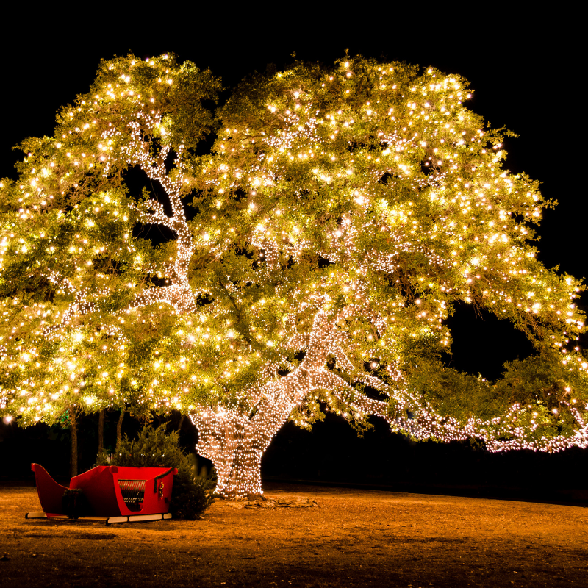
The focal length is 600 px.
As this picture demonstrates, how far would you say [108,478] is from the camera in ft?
28.1

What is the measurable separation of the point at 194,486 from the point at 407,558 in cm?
438

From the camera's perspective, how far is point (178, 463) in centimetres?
1002

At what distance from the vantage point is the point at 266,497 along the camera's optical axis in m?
13.4

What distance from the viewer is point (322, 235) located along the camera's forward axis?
38.5ft

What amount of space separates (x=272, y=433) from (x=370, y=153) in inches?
258

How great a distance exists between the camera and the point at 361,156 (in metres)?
11.6

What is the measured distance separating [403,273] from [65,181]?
7484 millimetres

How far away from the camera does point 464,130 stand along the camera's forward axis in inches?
497

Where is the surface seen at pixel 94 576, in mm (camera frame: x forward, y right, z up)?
(5070, -1693, -2398)

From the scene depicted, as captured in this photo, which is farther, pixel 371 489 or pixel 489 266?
pixel 371 489

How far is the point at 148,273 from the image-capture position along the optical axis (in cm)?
1268

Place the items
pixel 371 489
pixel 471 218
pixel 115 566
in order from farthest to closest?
pixel 371 489, pixel 471 218, pixel 115 566

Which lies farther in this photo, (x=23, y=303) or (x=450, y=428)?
(x=450, y=428)

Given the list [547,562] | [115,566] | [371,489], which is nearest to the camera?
[115,566]

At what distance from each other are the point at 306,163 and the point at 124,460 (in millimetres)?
6459

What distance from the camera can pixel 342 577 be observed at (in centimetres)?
539

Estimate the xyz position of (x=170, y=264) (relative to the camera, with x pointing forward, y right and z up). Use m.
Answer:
(13.48, -2.78, 0.67)

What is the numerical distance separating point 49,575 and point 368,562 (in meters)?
3.09

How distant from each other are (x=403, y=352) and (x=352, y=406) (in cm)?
279

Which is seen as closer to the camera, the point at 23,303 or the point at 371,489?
the point at 23,303

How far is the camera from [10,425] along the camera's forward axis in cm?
2508

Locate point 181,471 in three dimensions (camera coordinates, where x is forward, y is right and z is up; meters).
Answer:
(9.97, -1.87, -2.96)
